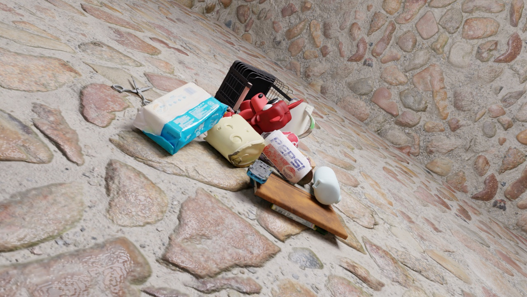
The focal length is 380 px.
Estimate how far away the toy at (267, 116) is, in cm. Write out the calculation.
Opposite edges: (240, 103), (301, 103)
Actual size ~ 17.1 cm
Size in the image = 301 - 240 = 61 px
Depth = focal length * actual size / size in the image = 380 * 17.1 / 61 = 106.5 cm
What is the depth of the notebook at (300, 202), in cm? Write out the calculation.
Opposite edges: (254, 182), (344, 228)
Actual size ~ 24.0 cm
Size in the image = sqrt((344 - 254)**2 + (228 - 182)**2) = 101 px
Depth = focal length * actual size / size in the image = 380 * 24.0 / 101 = 90.3 cm
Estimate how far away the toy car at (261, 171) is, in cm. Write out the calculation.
Opposite edges: (249, 166), (268, 177)
Actual size ~ 4.8 cm
Size in the image = sqrt((268 - 249)**2 + (177 - 166)**2) = 22 px
Depth = focal length * actual size / size in the image = 380 * 4.8 / 22 = 82.9 cm
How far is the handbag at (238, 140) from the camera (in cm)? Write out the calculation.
Opposite edges: (218, 121), (258, 158)
Actual size ~ 13.5 cm
Size in the image = sqrt((258 - 218)**2 + (158 - 121)**2) = 54 px
Depth = focal length * actual size / size in the image = 380 * 13.5 / 54 = 95.0 cm
